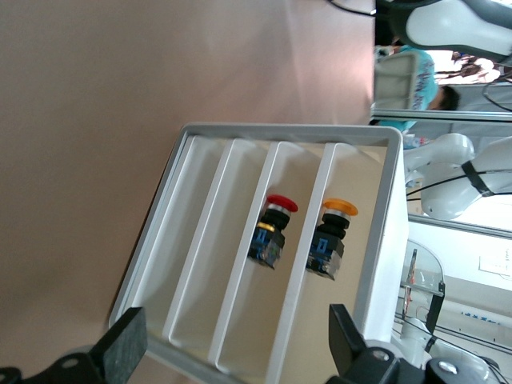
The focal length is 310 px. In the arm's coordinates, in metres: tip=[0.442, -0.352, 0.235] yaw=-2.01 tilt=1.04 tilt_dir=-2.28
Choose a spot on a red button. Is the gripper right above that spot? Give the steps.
Red button: pixel (271, 233)
Spot straight below the gripper: (22, 224)
Offset right in the image: about 0.156 m
Offset up in the image: about -0.033 m
Image right, in the arm's axes = (cos(yaw), sin(yaw)) = (cos(-2.01), sin(-2.01)) = (-0.425, -0.905)
Image up, in the arm's axes = (-sin(yaw), cos(yaw)) = (0.905, -0.425)
Move = offset right * image right + offset up * image up = 0.156 * (-0.425, -0.905) + (-0.033) * (0.905, -0.425) = (-0.096, -0.127) m
New position = tip + move = (0.442, -0.352) + (-0.096, -0.127) = (0.346, -0.479) m
Distance to move = sqrt((-0.096)^2 + (-0.127)^2) = 0.159 m
Lined up (within 0.02 m)? 0.159 >= 0.02, so no
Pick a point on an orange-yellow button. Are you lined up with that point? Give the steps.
Orange-yellow button: pixel (329, 241)
Spot straight below the gripper: (22, 224)
Offset right in the image: about 0.162 m
Offset up in the image: about -0.030 m
Image right, in the arm's axes = (cos(yaw), sin(yaw)) = (cos(-2.01), sin(-2.01)) = (-0.425, -0.905)
Image up, in the arm's axes = (-sin(yaw), cos(yaw)) = (0.905, -0.425)
Move = offset right * image right + offset up * image up = 0.162 * (-0.425, -0.905) + (-0.030) * (0.905, -0.425) = (-0.096, -0.134) m
New position = tip + move = (0.442, -0.352) + (-0.096, -0.134) = (0.346, -0.486) m
Distance to move = sqrt((-0.096)^2 + (-0.134)^2) = 0.165 m
Lined up (within 0.02 m)? 0.165 >= 0.02, so no
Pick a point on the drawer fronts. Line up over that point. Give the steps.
Drawer fronts: pixel (235, 343)
Spot straight below the gripper: (22, 224)
Offset right in the image: about 0.091 m
Offset up in the image: about -0.132 m
Image right, in the arm's axes = (cos(yaw), sin(yaw)) = (cos(-2.01), sin(-2.01)) = (-0.425, -0.905)
Image up, in the arm's axes = (-sin(yaw), cos(yaw)) = (0.905, -0.425)
Move = offset right * image right + offset up * image up = 0.091 * (-0.425, -0.905) + (-0.132) * (0.905, -0.425) = (-0.158, -0.026) m
New position = tip + move = (0.442, -0.352) + (-0.158, -0.026) = (0.284, -0.378) m
Distance to move = sqrt((-0.158)^2 + (-0.026)^2) = 0.160 m
Lined up to begin with (within 0.02 m)? 0.160 >= 0.02, so no
